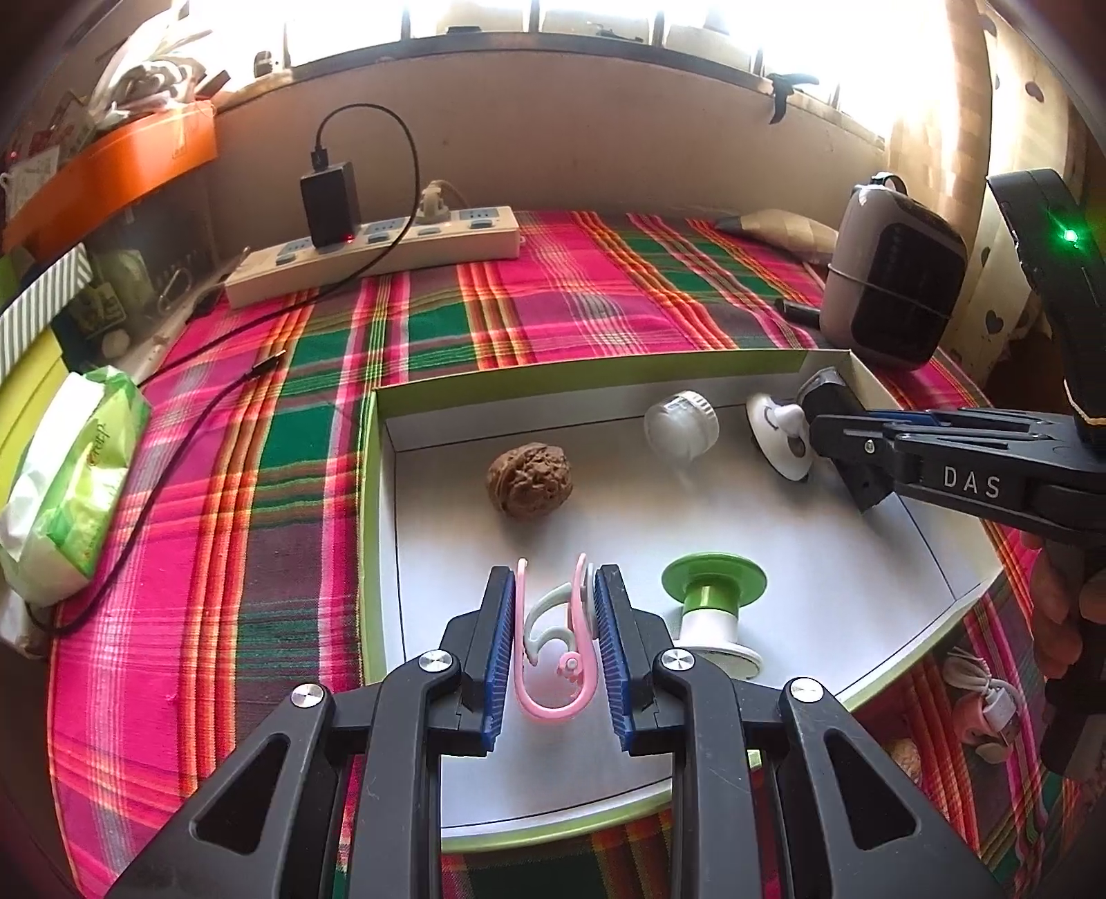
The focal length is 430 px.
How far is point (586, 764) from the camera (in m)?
0.101
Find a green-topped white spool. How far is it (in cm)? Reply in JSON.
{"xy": [713, 602], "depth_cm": 10.7}
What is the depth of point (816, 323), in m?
0.270
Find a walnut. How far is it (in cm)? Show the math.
Pixel: (529, 479)
Endpoints: (488, 495), (570, 469)
Span in the image = √((570 - 488)² + (495 - 469)²) = 86 px
Real span ≈ 2.9 cm
Depth = focal length × real span / span in the image = 430 × 2.9 / 86 = 14.5 cm
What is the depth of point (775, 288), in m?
0.319
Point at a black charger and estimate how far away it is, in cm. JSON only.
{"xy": [331, 205], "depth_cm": 25.3}
